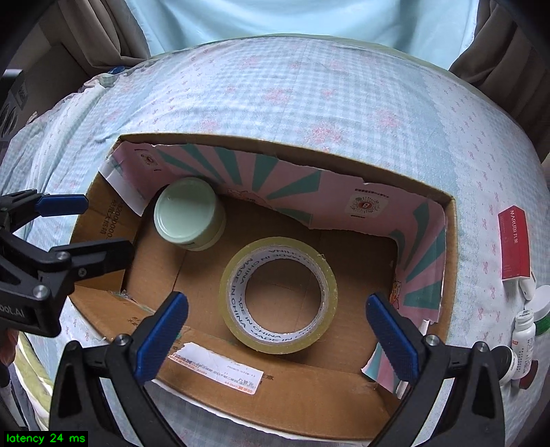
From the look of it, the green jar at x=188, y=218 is 18.4 centimeters from the camera.
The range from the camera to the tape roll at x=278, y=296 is 19.0 centimeters.
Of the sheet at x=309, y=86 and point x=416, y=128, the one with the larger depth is the sheet at x=309, y=86.
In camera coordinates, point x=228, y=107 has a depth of 27.8 centimeters.
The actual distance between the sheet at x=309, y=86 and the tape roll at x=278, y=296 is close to 31.0 centimeters.
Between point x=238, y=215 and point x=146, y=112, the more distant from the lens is point x=146, y=112.
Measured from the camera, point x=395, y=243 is 18.8 centimeters away.
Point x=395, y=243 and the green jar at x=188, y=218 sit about 20.2 centimeters from each other.
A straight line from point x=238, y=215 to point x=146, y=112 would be 33.5 centimeters long.
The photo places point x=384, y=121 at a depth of 23.9 centimeters.
